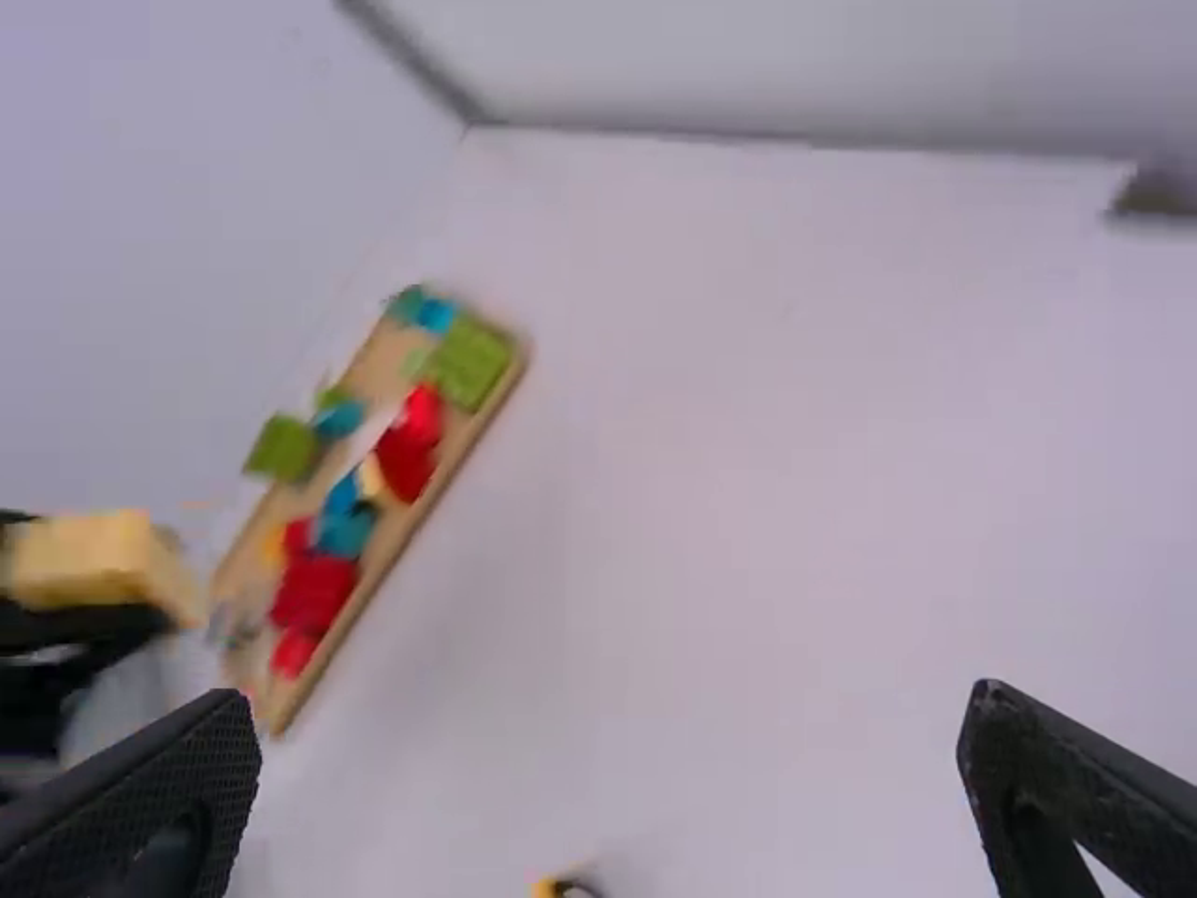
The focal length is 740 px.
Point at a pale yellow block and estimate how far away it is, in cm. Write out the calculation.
Location: (68, 560)
Opposite edges: (102, 603), (113, 512)
Apparent size = √((113 − 102)² + (603 − 512)²) = 92 px
Physical size ≈ 2.7 cm
Depth = focal length × physical size ÷ apparent size = 740 × 2.7 ÷ 92 = 21.7 cm
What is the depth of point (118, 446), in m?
0.785
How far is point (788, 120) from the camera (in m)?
0.498
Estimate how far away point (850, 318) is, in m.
0.382
